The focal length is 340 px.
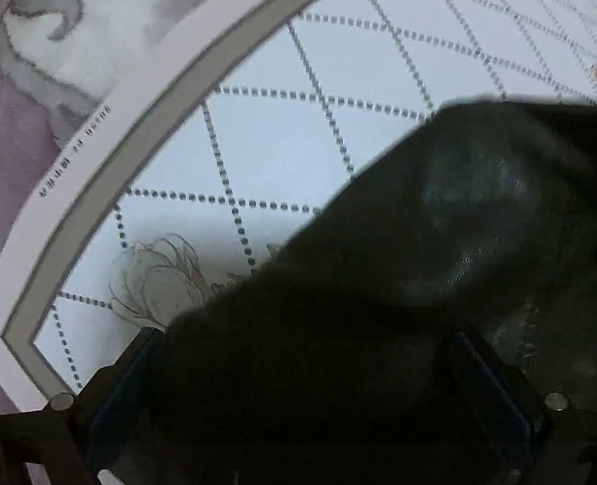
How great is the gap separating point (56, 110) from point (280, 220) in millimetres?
154

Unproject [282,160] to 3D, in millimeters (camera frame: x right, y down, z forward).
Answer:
(-7, -37, 149)

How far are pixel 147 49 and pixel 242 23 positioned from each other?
58 millimetres

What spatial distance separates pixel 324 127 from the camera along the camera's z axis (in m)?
0.151

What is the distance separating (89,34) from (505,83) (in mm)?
267

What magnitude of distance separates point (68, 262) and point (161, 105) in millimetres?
95

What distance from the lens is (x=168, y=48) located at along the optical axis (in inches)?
6.14

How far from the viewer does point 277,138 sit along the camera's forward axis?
15.0 cm

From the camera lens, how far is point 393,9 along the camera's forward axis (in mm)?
161

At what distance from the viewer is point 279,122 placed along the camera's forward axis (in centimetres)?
15.1

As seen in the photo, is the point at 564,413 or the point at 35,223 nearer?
the point at 564,413

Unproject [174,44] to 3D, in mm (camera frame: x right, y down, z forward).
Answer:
(-71, -111, 156)

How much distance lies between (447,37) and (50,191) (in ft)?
0.808

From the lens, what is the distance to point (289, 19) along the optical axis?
6.24 inches

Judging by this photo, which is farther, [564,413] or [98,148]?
[98,148]

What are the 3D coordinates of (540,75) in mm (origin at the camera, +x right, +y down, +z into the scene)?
(161, -109, 159)

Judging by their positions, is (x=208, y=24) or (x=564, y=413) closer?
(x=564, y=413)

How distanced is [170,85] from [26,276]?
134 millimetres

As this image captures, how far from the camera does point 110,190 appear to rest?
5.80 inches

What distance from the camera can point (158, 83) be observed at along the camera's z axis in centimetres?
15.4

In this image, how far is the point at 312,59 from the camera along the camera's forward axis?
0.155 m
